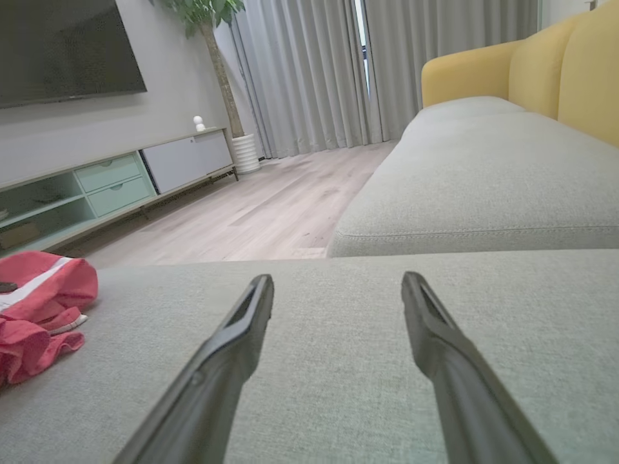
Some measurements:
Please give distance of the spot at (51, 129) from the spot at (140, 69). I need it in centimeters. Approx. 90.3 centimeters.
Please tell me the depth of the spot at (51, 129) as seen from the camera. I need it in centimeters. Approx. 204.9 centimeters.
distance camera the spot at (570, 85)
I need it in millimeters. Approx. 1019 millimeters.
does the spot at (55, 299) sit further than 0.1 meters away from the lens Yes.
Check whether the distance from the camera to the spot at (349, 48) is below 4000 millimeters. Yes.
